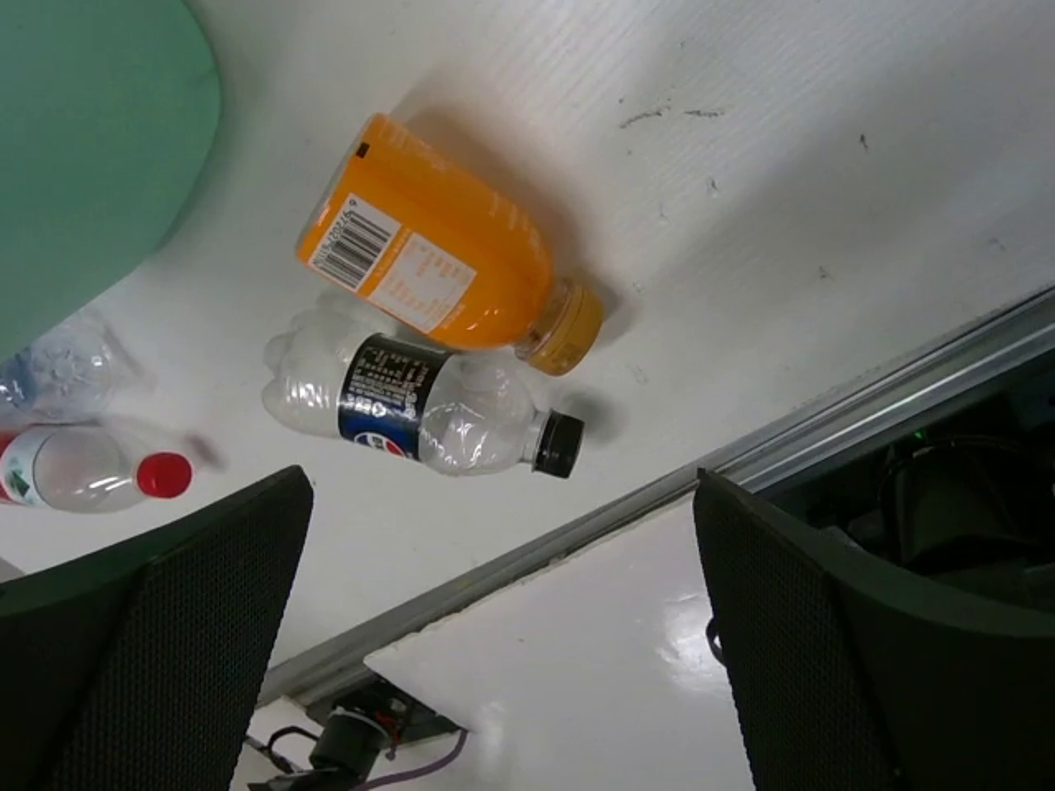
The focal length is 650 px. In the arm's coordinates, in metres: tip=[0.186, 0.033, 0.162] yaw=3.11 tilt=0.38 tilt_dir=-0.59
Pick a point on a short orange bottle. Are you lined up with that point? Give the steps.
Short orange bottle: pixel (407, 231)
Where the gripper would land: (633, 220)
Error right in the image ≈ -0.064 m
Error up in the image ≈ 0.014 m
Image right, in the arm's axes = (cos(yaw), sin(yaw)) = (cos(3.11), sin(3.11)) = (-1.000, 0.032)
Image up, in the arm's axes = (-sin(yaw), cos(yaw)) = (-0.032, -1.000)
Move = error right × image right + error up × image up = -0.064 × (-1.000, 0.032) + 0.014 × (-0.032, -1.000) = (0.064, -0.016) m
Goal = tip + move = (0.186, 0.033) + (0.064, -0.016) = (0.250, 0.017) m
Length of the move = √(0.064² + (-0.016)²) = 0.066 m
Lined up (within 0.02 m)? 0.066 ≥ 0.02, so no
